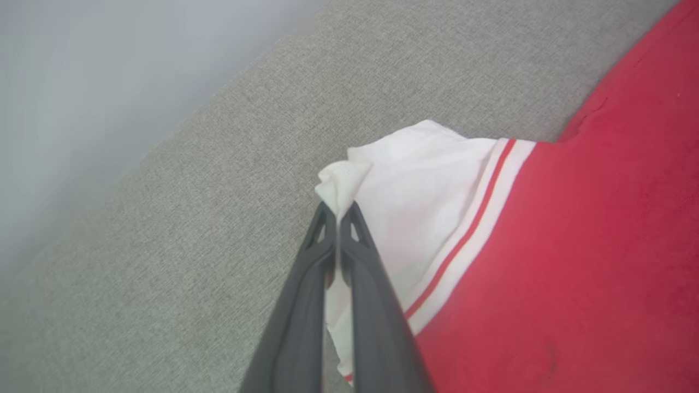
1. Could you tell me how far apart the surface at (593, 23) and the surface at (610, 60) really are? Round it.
3 cm
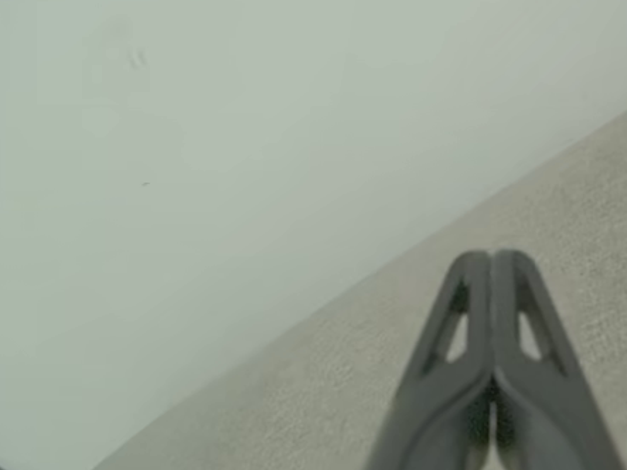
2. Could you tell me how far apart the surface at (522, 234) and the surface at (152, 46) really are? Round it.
45 cm
